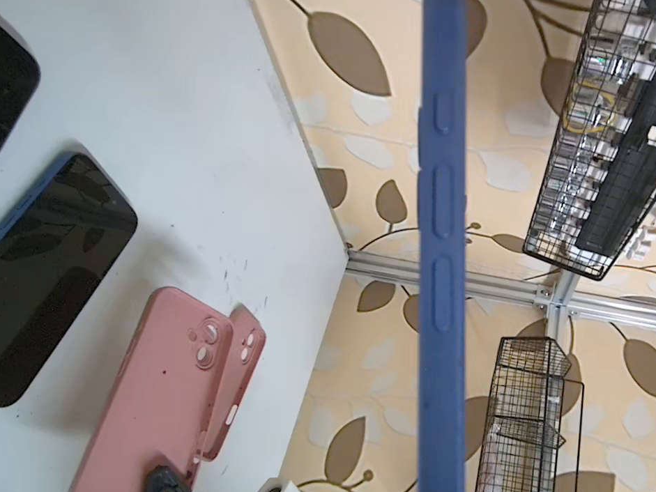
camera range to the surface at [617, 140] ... 325 mm
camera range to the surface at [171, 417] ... 420 mm
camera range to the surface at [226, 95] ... 508 mm
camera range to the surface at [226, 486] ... 591 mm
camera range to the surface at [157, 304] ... 418 mm
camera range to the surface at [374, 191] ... 763 mm
